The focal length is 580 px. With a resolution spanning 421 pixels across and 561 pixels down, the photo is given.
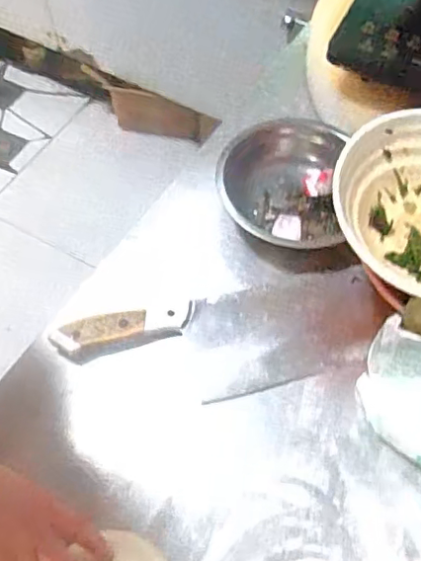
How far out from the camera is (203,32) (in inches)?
51.17

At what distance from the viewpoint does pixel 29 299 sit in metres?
1.567

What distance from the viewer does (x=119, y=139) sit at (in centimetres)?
175.0

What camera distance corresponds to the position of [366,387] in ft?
1.667

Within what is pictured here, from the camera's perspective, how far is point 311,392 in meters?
0.509

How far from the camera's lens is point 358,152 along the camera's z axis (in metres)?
0.516

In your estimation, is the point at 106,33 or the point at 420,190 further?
the point at 106,33

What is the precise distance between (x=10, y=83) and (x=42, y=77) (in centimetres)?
10.3

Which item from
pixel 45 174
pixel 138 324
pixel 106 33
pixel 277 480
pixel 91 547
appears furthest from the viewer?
pixel 45 174

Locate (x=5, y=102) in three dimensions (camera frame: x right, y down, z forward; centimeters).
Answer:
(-63.9, -55.9, 185.0)

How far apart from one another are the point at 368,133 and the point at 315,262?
13.5 cm

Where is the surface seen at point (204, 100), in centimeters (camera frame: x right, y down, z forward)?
(-1.5, -46.6, 149.7)

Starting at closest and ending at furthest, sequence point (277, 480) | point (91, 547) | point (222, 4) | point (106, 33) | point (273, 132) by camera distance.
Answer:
point (91, 547)
point (277, 480)
point (273, 132)
point (222, 4)
point (106, 33)

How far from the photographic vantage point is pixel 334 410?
501 mm

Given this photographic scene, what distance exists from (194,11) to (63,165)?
647 mm

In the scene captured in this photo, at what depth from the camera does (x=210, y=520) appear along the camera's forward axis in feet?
1.512

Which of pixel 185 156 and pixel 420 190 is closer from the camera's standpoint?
pixel 420 190

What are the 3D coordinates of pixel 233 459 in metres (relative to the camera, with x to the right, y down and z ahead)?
(0.020, 0.150, 0.484)

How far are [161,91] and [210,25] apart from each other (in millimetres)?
306

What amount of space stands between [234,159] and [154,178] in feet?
3.479

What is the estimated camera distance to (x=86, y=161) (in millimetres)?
1710

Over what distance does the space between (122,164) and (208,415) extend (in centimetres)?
130.2

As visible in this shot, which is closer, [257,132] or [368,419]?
[368,419]
